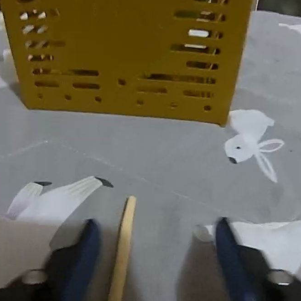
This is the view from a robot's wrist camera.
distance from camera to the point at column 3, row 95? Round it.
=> 21 cm.
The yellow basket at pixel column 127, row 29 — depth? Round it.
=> 15 cm.
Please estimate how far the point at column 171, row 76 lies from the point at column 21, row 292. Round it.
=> 14 cm.
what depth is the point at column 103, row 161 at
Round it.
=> 16 cm.
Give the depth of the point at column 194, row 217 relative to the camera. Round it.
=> 14 cm.
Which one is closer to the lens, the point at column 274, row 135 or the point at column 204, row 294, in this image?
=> The point at column 204, row 294.
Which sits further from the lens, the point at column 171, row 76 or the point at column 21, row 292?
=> The point at column 171, row 76.
